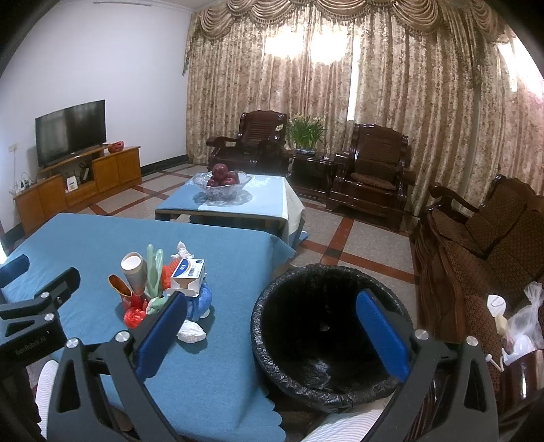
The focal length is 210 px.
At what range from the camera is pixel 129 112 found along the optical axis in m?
2.359

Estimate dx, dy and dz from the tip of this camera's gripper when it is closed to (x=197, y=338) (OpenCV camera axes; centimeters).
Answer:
(-13.2, 15.0, 18.4)

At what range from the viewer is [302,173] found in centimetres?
246.3

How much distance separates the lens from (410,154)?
2.028 meters

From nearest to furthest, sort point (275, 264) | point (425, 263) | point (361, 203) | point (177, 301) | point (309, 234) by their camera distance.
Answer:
point (177, 301)
point (275, 264)
point (425, 263)
point (309, 234)
point (361, 203)

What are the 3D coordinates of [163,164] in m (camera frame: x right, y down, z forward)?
(-2.053, -1.267, 3.429)

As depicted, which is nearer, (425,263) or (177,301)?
(177,301)

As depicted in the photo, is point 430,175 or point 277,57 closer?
point 430,175

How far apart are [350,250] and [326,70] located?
2369mm

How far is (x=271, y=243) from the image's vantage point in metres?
0.662

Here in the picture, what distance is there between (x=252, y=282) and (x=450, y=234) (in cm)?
141.7

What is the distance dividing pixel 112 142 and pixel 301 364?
11.725 ft

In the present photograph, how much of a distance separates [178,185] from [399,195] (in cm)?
270.4

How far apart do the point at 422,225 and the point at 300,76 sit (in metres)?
2.426

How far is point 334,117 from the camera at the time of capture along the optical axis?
237.6 cm

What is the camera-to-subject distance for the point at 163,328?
8.1 centimetres

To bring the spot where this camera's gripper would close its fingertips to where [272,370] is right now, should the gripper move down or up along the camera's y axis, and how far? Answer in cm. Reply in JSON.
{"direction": "down", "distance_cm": 18.1}

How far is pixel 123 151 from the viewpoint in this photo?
7.525 feet

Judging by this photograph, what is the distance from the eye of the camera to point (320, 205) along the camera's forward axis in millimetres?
2259

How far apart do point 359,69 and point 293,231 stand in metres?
2.374

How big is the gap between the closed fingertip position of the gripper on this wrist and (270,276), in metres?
0.432

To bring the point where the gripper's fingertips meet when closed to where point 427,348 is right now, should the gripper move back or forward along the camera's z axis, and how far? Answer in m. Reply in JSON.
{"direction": "back", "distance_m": 0.074}

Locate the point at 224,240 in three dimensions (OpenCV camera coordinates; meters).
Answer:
(-0.147, 0.028, 0.639)

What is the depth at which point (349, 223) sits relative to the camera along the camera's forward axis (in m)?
1.925

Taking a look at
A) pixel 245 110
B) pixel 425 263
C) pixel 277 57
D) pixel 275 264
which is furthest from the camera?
pixel 245 110

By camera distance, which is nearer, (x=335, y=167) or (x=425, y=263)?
(x=425, y=263)

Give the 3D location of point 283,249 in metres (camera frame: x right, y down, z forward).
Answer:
(0.040, 0.064, 0.724)
